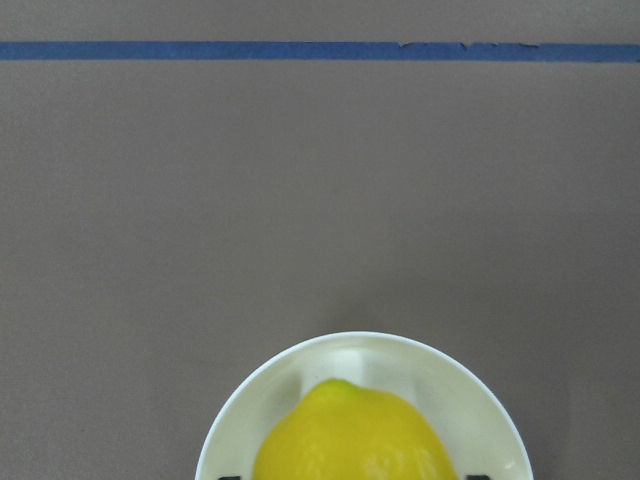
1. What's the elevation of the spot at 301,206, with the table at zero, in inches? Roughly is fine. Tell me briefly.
The spot at 301,206 is 0in above the table.
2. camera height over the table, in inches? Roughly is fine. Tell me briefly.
The camera is 9in above the table.
